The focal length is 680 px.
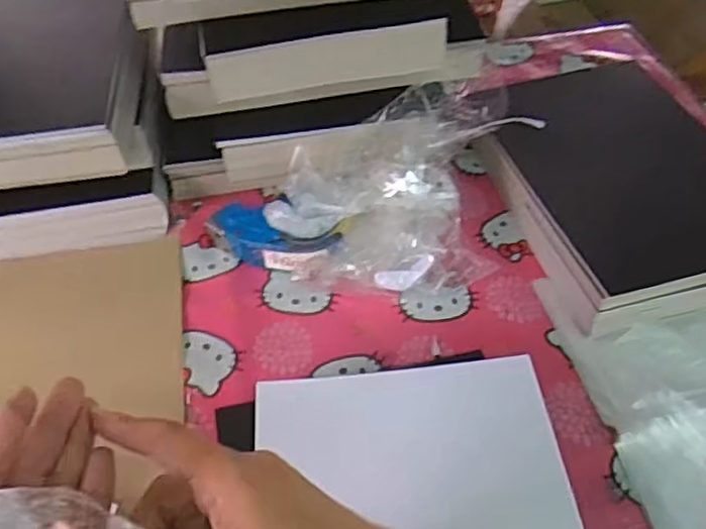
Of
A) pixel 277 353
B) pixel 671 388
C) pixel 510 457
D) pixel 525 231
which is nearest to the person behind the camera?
pixel 510 457

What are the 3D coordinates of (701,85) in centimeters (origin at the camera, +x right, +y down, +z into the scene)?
(77.0, -39.6, 150.2)

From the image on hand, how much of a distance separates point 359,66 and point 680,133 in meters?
0.452

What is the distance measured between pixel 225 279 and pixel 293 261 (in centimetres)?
8.6

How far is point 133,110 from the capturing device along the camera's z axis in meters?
0.802

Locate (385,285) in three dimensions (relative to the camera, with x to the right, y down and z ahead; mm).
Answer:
(35, 23, 743)

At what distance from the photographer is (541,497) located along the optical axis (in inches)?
20.76

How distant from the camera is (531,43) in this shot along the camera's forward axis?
1.087 metres

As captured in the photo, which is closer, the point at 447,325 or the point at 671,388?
the point at 671,388

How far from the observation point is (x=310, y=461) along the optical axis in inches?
22.49

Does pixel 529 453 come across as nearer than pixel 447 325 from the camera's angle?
Yes

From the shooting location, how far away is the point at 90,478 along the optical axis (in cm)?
30.8

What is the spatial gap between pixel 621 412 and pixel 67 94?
2.808ft

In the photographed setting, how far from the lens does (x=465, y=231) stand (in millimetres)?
814

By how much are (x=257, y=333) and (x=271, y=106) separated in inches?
10.04

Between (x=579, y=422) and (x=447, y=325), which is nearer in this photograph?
(x=579, y=422)

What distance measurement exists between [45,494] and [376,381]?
33.9cm

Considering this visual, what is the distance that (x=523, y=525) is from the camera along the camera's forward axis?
519 mm

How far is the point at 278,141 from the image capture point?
2.523 ft

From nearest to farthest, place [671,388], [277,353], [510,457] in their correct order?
[510,457] < [671,388] < [277,353]

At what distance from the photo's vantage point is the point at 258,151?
77.6 centimetres

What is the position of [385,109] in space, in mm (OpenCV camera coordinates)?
(36, -172, 754)

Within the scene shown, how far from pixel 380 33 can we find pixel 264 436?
0.437 meters
